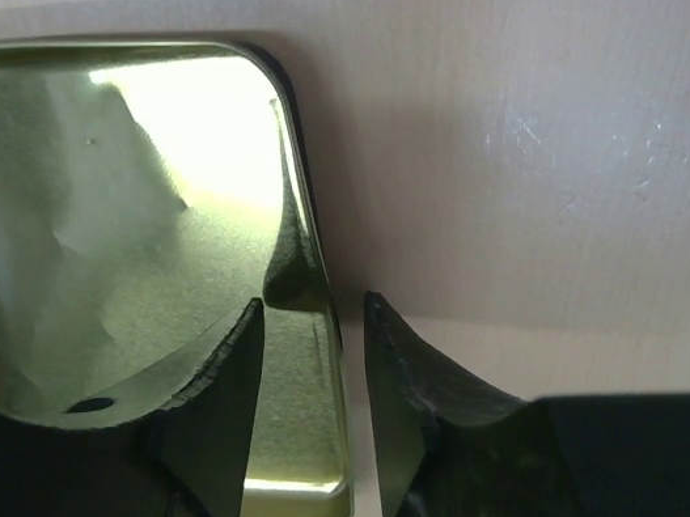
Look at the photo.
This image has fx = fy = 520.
Q1. depth from camera for the spot at (282, 415)
I need it in inches. Use a full sentence.
A1. From where the picture was taken, the spot at (282, 415) is about 7.2 in away.

Q2. How far from the camera would you say the spot at (466, 148) is, in inches? Use a full sentence.
A2. The camera sees the spot at (466, 148) at a depth of 4.9 in.

Q3. please estimate depth for the spot at (365, 308)
I need it in inches. Use a full sentence.
A3. The spot at (365, 308) lies at roughly 5.8 in from the camera.

Q4. Tell me the distance from the camera to the spot at (295, 439). I need it in inches. Use a full sentence.
A4. Along the camera's viewing axis, the spot at (295, 439) is 7.4 in out.

